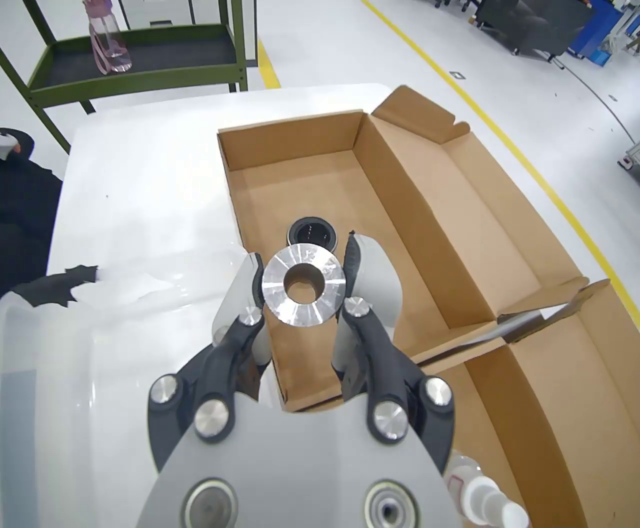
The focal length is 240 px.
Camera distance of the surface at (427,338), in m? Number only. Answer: 0.268
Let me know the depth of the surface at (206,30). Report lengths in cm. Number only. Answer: 84.7
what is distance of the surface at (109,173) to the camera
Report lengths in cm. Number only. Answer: 33.5
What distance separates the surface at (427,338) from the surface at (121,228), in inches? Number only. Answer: 15.8
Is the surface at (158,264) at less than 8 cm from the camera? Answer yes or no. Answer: no
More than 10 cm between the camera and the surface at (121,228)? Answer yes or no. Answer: yes
